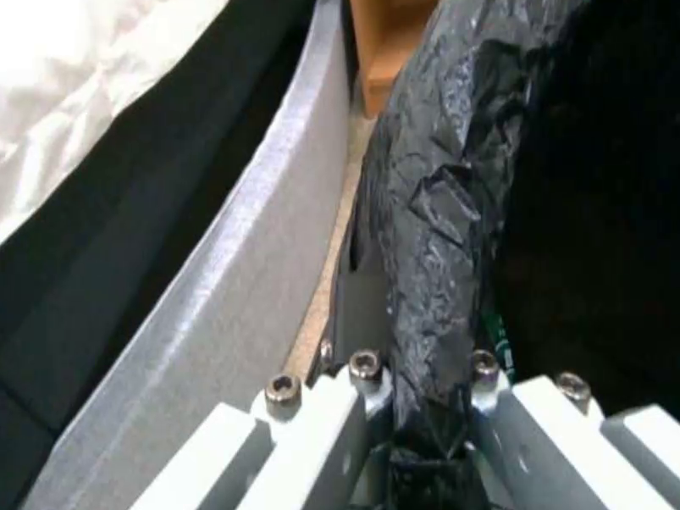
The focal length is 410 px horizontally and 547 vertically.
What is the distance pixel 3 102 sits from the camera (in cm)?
24.1

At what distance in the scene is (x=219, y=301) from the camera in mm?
439

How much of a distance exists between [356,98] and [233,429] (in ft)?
2.938

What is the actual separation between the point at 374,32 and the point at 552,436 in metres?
0.907

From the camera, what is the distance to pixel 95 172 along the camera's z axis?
13.54 inches

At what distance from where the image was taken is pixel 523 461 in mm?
83

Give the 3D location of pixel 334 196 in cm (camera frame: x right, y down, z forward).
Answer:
(-0.7, -7.4, 71.2)

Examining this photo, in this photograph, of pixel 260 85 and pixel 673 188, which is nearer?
pixel 673 188

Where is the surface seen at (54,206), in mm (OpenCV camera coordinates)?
(-211, -27, 315)

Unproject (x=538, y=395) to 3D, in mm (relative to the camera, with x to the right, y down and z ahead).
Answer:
(42, 22, 84)

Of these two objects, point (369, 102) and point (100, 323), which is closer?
point (100, 323)

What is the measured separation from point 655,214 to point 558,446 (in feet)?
0.545

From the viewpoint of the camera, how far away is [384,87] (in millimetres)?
847

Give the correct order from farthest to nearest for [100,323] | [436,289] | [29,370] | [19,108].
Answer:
[100,323]
[29,370]
[19,108]
[436,289]

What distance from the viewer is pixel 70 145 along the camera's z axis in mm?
302

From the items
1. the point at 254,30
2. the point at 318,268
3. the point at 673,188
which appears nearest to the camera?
the point at 673,188

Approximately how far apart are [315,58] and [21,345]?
0.522 meters

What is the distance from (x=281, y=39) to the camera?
652mm

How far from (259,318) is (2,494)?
0.259m

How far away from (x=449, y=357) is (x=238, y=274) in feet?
1.288

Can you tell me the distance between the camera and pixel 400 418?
91mm

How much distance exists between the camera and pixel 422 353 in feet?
0.305

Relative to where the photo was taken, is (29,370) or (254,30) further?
(254,30)
